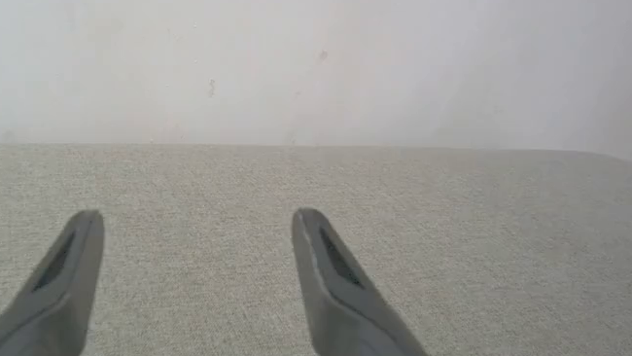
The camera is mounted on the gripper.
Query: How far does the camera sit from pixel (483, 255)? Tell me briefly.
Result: That's 328 millimetres.
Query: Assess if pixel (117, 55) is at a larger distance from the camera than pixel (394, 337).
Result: Yes.
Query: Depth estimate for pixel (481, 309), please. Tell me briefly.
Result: It's roughly 276 millimetres from the lens.
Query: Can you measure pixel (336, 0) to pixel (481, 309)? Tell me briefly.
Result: The distance is about 352 millimetres.
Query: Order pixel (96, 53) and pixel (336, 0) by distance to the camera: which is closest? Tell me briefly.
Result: Pixel (96, 53) sits closer.
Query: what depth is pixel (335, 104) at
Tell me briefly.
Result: 596 millimetres, roughly.
